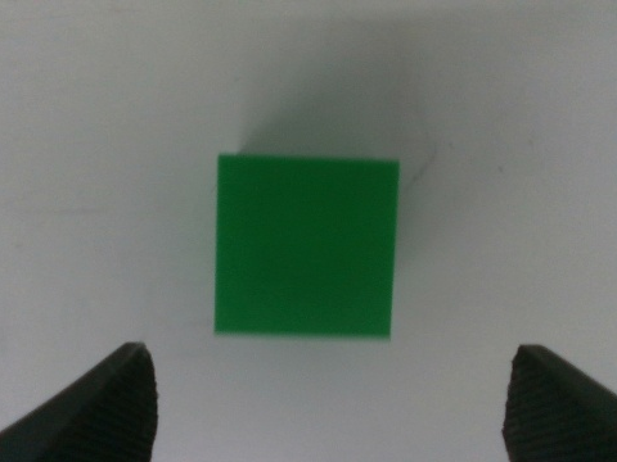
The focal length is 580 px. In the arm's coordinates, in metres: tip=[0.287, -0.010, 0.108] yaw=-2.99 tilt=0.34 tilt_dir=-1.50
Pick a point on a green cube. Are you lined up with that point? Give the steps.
Green cube: pixel (305, 244)
Going straight down, the gripper lands at: (317, 350)
Error right in the image ~ -0.004 m
Error up in the image ~ 0.029 m
Image right, in the arm's axes = (cos(yaw), sin(yaw)) = (cos(-2.99), sin(-2.99)) = (-0.989, -0.151)
Image up, in the arm's axes = (-sin(yaw), cos(yaw)) = (0.151, -0.989)
Move = error right * image right + error up * image up = -0.004 * (-0.989, -0.151) + 0.029 * (0.151, -0.989) = (0.008, -0.028) m
New position = tip + move = (0.287, -0.010) + (0.008, -0.028) = (0.295, -0.038) m
Distance to move = sqrt(0.008**2 + (-0.028)**2) = 0.029 m
Lined up (within 0.02 m)? 0.029 >= 0.02, so no
